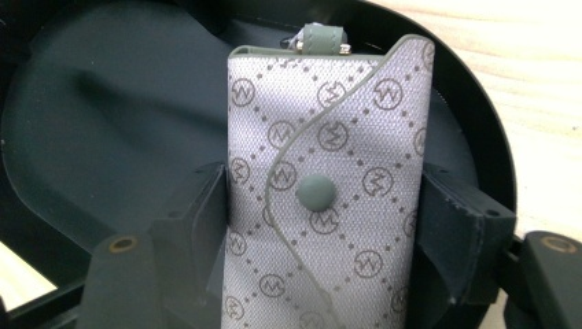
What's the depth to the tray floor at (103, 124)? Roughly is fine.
7 inches

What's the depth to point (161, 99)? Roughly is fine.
6 inches

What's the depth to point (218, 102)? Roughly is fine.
6 inches

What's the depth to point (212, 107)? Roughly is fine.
6 inches

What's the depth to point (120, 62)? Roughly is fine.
7 inches

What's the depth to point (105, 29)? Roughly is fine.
7 inches

